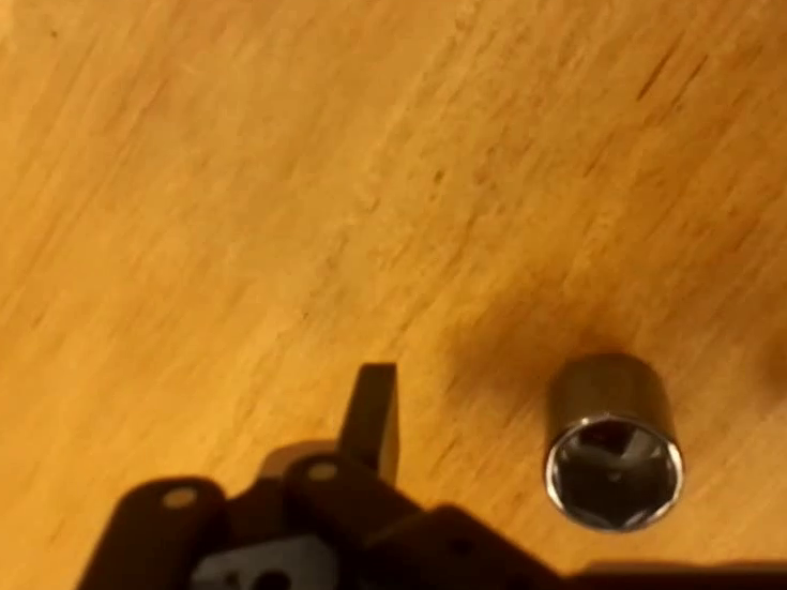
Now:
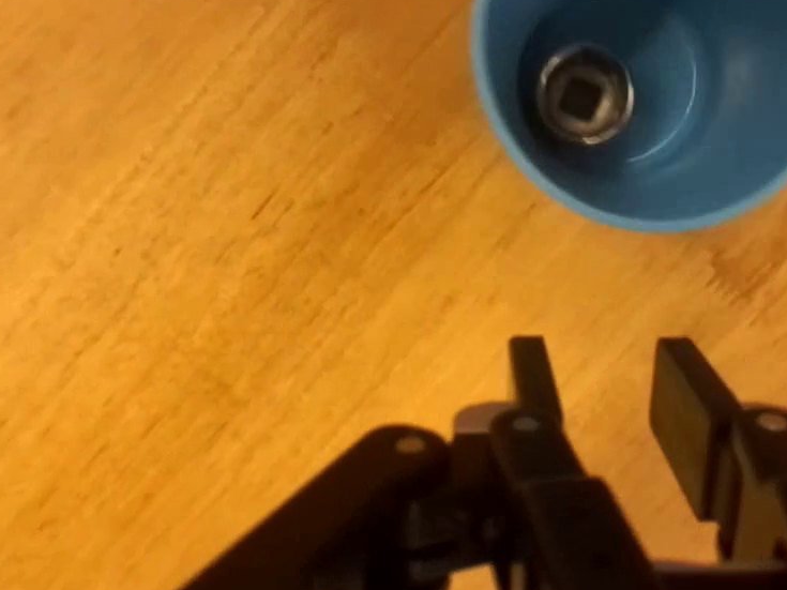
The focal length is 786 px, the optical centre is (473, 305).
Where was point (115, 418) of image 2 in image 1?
[466, 405]
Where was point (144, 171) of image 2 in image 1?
[463, 47]
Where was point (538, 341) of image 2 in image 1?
moved
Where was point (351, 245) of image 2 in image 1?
out of view
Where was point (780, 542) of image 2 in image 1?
on the gripper
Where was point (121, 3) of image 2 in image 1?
out of view
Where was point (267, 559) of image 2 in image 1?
on the gripper
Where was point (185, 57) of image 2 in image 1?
out of view
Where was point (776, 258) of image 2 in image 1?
out of view
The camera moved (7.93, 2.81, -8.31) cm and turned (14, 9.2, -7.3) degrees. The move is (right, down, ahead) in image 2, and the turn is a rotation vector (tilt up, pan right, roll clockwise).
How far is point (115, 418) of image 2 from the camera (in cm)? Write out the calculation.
Same point in image 1: (466, 405)
Lens distortion: small
With the camera's turn undone = (466, 405) rotated by (-14, -9.2, 7.3) degrees = (307, 604)
Shift in x = 307 − 115 = 192 px
Pixels from centre = 307 − 473 = -166 px
Depth = (focal length × move right − pixels from centre × move ahead) ÷ shift = (786 × 7.93 − (-166) × (-8.31)) ÷ 192 = (6232.98 − 1379.46) ÷ 192 = 4853.52 ÷ 192 = 25.3 cm
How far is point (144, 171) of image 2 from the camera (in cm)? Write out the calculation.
Same point in image 1: (463, 47)
Lens distortion: small
With the camera's turn undone = (463, 47) rotated by (-14, -9.2, 7.3) degrees = (359, 239)
Shift in x = 359 − 144 = 215 px
Pixels from centre = 359 − 473 = -114 px
Depth = (focal length × move right − pixels from centre × move ahead) ÷ shift = (786 × 7.93 − (-114) × (-8.31)) ÷ 215 = (6232.98 − 947.34) ÷ 215 = 5285.64 ÷ 215 = 24.6 cm
